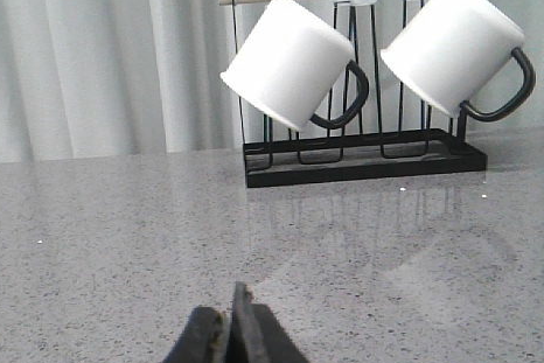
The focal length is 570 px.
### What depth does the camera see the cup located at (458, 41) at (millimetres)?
The depth is 477 mm.

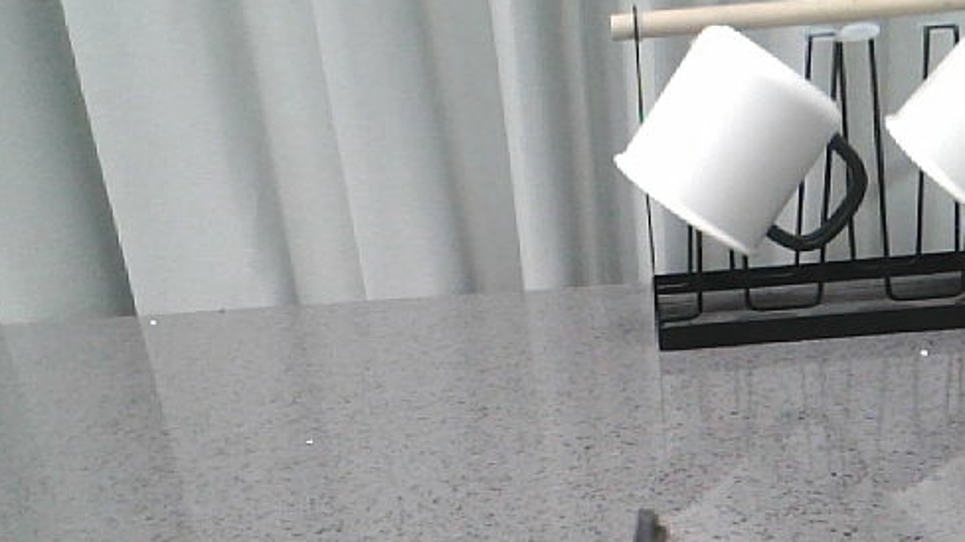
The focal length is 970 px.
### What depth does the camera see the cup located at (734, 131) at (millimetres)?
The depth is 482 mm.

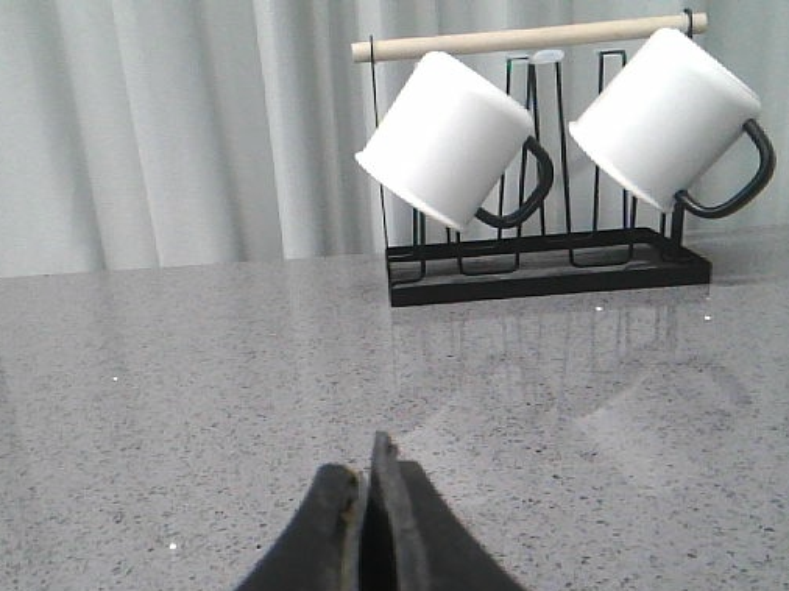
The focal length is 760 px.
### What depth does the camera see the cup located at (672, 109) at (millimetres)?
The depth is 478 mm.

